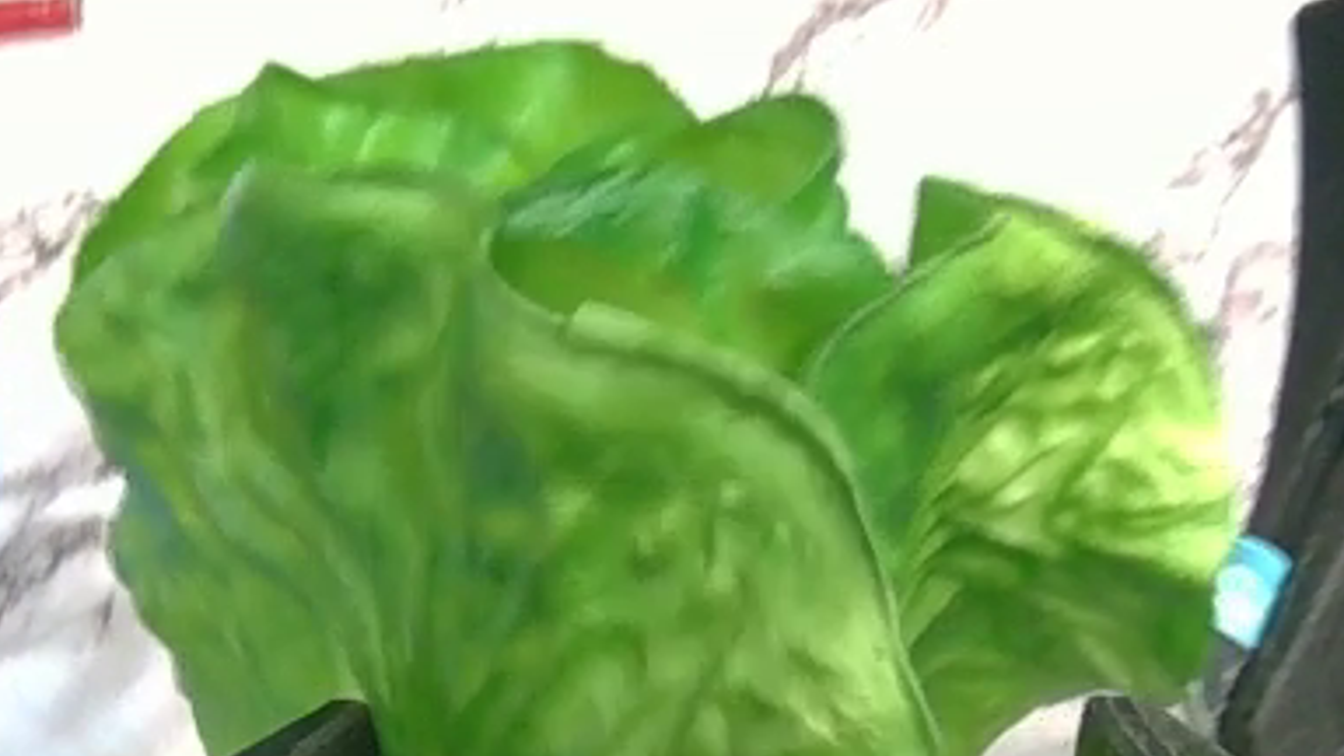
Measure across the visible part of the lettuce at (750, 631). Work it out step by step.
True size ≈ 8.6 cm
Edges: (383, 748), (1234, 478)
Size in pixels = √((1234 − 383)² + (748 − 478)²) = 893 px
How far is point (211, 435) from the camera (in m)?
0.149
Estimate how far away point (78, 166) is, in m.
0.387
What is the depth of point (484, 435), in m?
0.131
